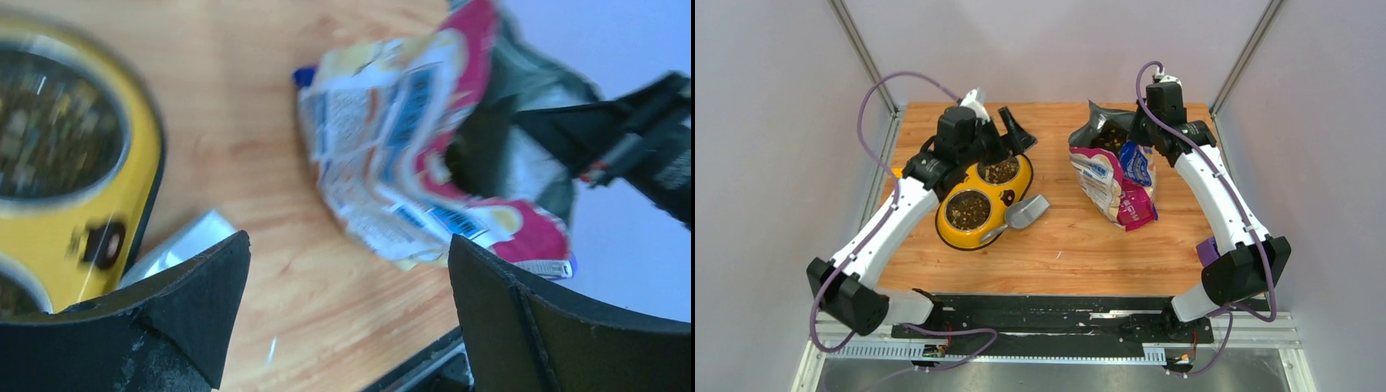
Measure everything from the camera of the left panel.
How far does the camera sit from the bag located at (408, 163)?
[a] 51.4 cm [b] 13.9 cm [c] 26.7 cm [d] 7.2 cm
[c] 26.7 cm
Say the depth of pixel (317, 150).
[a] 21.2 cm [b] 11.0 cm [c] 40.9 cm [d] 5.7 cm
[c] 40.9 cm
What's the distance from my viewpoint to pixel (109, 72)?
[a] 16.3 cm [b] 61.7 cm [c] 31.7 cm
[c] 31.7 cm
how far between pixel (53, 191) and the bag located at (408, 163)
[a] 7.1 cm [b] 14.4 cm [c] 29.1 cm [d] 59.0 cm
[c] 29.1 cm
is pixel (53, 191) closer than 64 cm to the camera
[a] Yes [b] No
[a] Yes
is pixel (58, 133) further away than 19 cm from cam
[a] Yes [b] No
[a] Yes
